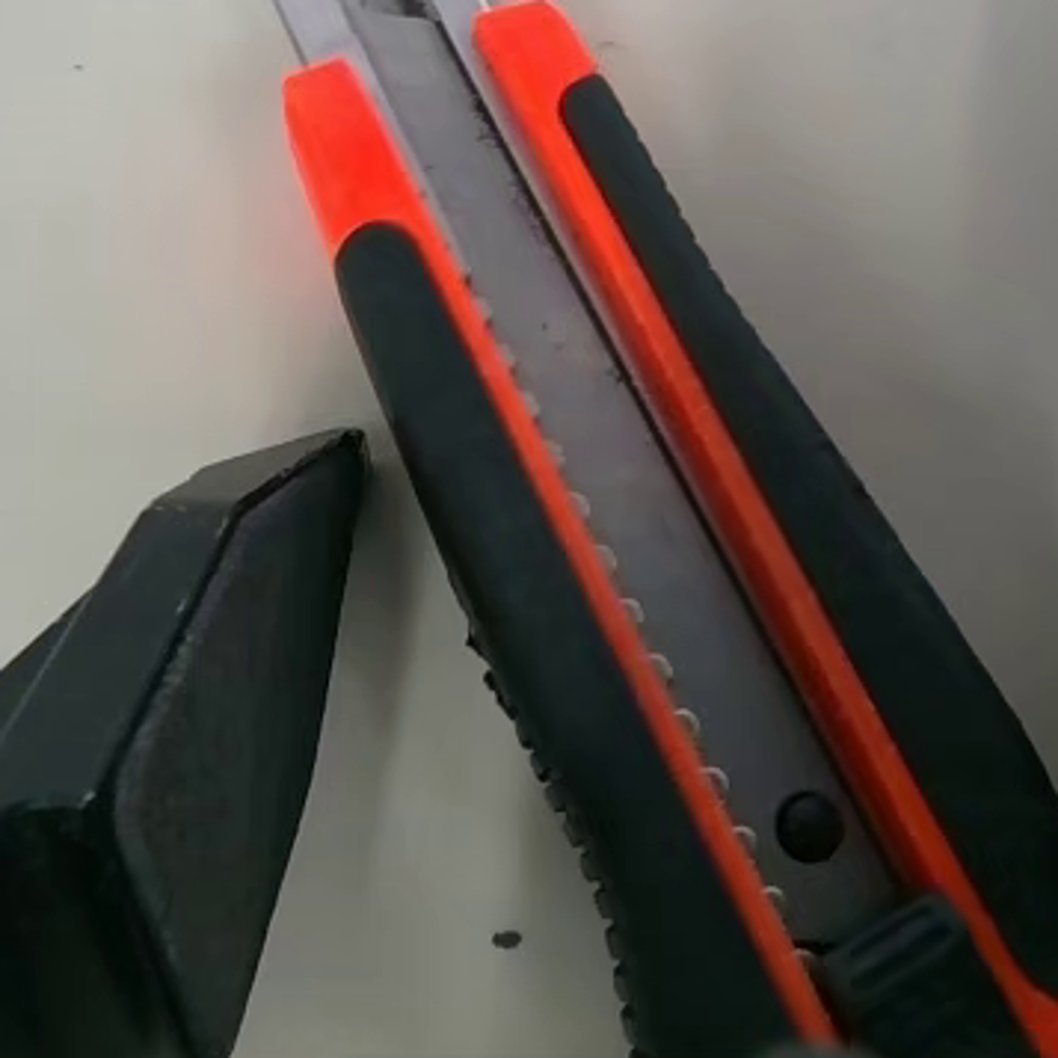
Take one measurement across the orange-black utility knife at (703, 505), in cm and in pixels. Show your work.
True size ≈ 3.1 cm
Endpoints: (470, 617), (831, 445)
Size in the image = √((831 − 470)² + (617 − 445)²) = 400 px
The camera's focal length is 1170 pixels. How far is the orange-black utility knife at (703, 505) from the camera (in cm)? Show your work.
Distance from the camera = focal length × true size / size in the image = 1170 × 3.1 / 400 = 9.1 cm
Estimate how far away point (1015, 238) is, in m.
0.115
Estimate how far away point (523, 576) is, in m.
0.084
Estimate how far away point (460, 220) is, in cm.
10.2
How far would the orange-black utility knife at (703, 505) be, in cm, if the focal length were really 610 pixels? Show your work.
Distance from the camera = focal length × true size / size in the image = 610 × 3.1 / 400 = 4.7 cm
